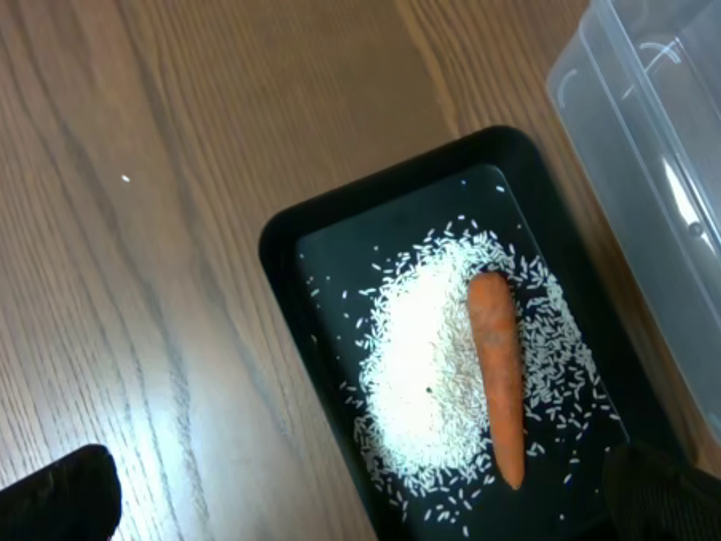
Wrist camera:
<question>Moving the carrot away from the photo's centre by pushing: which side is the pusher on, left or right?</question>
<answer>left</answer>
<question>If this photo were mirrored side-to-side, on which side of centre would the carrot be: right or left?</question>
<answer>left</answer>
